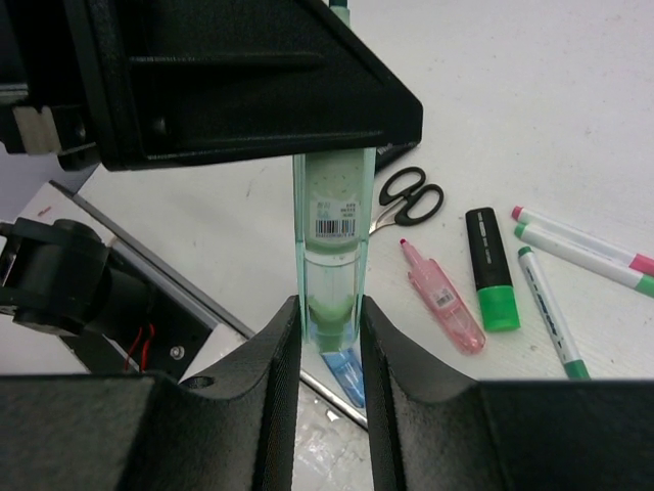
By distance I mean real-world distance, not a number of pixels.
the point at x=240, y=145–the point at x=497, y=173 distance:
31.2 cm.
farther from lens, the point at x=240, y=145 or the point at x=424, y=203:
The point at x=424, y=203.
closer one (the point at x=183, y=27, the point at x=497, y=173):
The point at x=183, y=27.
